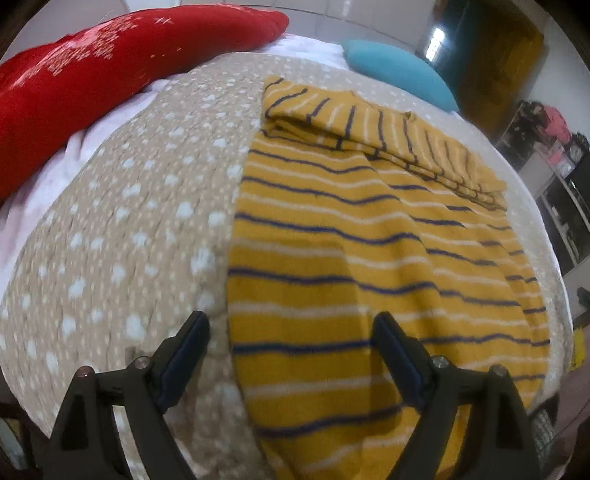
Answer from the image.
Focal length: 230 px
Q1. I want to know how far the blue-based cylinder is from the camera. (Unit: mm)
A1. blue-based cylinder not visible

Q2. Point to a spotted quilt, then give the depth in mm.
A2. (x=124, y=223), 135 millimeters

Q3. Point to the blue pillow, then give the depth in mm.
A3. (x=400, y=72), 556 millimeters

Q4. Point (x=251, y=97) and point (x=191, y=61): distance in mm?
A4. 222 millimeters

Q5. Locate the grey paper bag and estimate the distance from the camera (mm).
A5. not in frame

